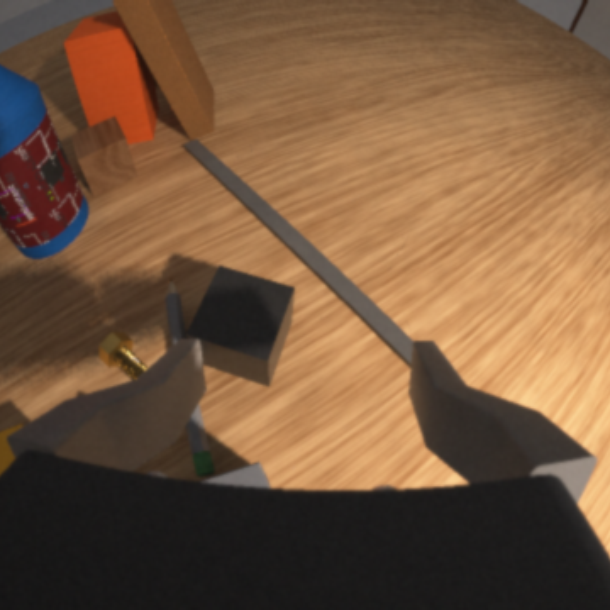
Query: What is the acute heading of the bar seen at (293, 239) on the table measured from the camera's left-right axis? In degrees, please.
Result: Roughly 48°
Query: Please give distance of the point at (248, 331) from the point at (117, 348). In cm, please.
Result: Roughly 8.1 centimeters
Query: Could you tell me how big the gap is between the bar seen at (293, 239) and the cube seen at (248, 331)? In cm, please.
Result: Roughly 3.5 centimeters
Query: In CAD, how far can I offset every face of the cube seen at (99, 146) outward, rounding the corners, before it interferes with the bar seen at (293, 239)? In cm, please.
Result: Roughly 4.7 centimeters
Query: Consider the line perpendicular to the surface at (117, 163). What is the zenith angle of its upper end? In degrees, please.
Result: Roughly 90°
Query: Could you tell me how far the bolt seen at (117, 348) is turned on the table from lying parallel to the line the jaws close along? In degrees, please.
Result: Roughly 34°
